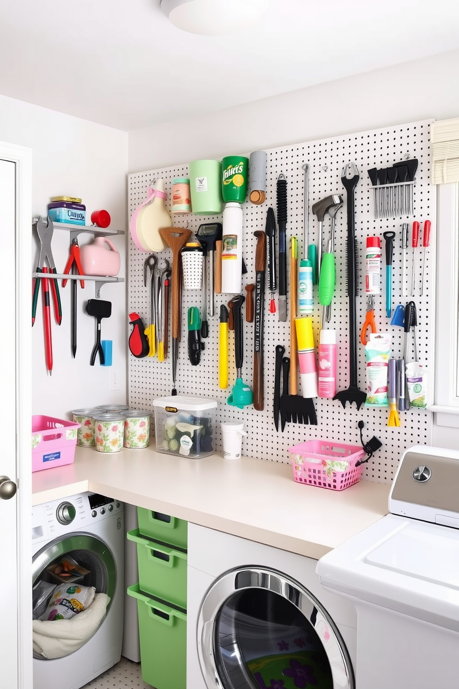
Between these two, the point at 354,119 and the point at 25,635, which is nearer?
the point at 25,635

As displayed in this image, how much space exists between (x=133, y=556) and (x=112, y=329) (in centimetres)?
111

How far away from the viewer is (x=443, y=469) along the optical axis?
1670 millimetres

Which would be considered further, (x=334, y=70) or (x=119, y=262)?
(x=119, y=262)

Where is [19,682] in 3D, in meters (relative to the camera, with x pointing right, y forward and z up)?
(-0.67, 1.79, -1.07)

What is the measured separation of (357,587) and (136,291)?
6.36 ft

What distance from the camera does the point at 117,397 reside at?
293 cm

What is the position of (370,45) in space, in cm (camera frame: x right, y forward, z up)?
(47, 188, 99)

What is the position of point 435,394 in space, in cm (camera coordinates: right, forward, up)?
(72, 197, -17)

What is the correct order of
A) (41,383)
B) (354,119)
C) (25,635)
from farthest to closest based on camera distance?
(41,383) > (354,119) > (25,635)

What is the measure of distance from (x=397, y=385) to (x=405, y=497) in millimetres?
428

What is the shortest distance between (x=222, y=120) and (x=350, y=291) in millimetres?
1041

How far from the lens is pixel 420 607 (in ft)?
4.00

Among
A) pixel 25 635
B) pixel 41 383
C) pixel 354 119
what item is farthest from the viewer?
pixel 41 383

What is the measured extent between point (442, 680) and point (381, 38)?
5.99 feet

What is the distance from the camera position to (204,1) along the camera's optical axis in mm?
1551

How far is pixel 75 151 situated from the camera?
2.69 m

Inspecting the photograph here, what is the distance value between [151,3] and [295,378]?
138cm

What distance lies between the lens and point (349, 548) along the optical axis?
1443mm

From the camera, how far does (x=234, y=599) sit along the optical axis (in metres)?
1.81

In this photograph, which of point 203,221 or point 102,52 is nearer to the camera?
point 102,52

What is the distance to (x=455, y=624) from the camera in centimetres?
117

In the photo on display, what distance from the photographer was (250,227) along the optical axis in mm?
2426
